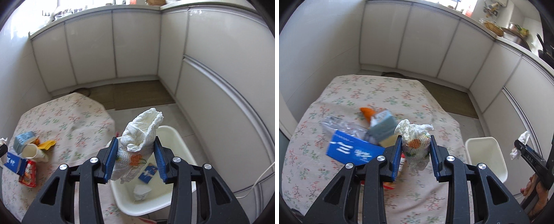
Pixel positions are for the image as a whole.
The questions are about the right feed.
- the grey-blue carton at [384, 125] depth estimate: 6.9 inches.
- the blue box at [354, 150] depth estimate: 5.9 inches.
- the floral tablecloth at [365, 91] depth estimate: 14.6 inches.
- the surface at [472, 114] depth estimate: 35.4 inches.
